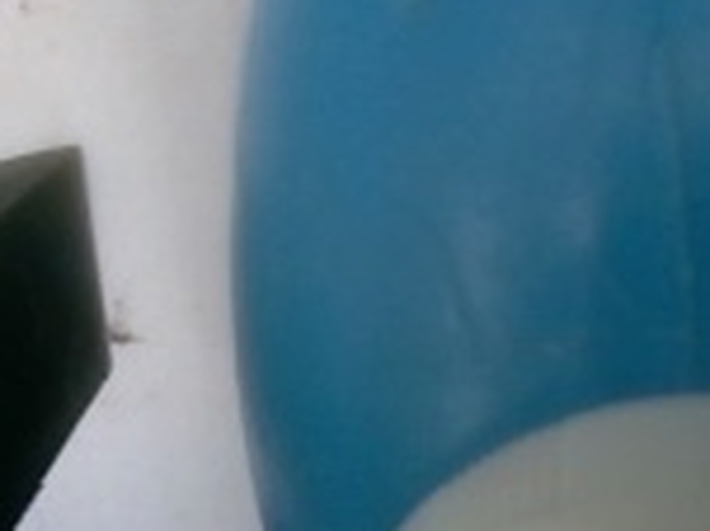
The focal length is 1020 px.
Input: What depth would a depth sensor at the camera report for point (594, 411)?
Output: about 0.061 meters
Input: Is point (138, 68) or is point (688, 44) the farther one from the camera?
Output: point (138, 68)
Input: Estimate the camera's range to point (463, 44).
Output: about 0.062 meters
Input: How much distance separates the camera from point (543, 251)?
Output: about 0.061 meters
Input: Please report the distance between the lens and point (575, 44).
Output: about 0.060 meters
